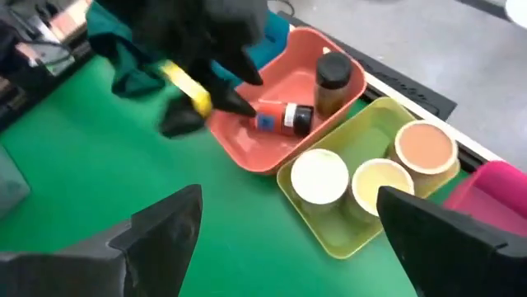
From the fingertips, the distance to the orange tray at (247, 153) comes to 309 mm.
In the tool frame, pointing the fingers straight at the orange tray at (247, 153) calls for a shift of 43 mm left and 96 mm down.
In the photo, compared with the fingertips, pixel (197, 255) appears lower.
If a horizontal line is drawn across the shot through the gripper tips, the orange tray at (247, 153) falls above it.
